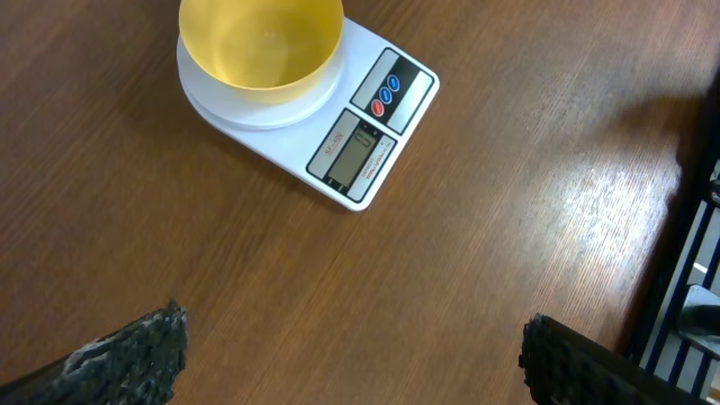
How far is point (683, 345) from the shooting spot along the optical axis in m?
0.314

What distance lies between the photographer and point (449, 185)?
13.37 inches

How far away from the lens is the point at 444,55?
36.7cm

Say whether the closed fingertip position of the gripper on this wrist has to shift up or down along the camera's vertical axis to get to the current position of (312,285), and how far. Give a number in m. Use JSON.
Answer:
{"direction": "down", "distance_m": 0.036}

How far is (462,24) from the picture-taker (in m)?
0.377

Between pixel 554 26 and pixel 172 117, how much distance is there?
1.302ft

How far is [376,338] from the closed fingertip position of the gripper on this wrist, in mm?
227

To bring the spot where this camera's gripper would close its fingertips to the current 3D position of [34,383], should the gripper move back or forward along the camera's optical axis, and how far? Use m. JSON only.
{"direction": "back", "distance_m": 0.037}

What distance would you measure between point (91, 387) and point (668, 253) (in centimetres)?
43.0

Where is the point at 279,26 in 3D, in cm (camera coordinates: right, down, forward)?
(-7.0, -15.2, 31.3)

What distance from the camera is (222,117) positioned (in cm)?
30.3

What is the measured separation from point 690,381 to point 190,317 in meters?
0.424

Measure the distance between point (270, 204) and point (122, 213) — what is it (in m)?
0.128

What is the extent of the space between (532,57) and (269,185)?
0.969 ft

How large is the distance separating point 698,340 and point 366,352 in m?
0.282

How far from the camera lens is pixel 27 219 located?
30.9cm

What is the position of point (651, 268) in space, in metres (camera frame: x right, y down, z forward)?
(0.272, 0.061, 0.337)

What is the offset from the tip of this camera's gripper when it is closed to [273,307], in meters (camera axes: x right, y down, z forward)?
(-0.072, 0.054, 0.212)

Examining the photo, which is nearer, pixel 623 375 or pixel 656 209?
pixel 623 375

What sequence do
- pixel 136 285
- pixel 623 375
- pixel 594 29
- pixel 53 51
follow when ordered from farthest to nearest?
pixel 594 29, pixel 53 51, pixel 136 285, pixel 623 375

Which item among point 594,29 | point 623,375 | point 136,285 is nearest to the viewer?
point 623,375

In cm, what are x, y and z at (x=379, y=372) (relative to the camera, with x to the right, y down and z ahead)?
(1.6, 14.1, 30.2)

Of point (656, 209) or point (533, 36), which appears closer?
point (656, 209)

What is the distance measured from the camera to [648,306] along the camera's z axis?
323 mm

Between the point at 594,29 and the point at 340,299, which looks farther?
the point at 594,29

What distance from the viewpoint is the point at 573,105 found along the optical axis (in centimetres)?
36.6

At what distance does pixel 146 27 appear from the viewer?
353 mm
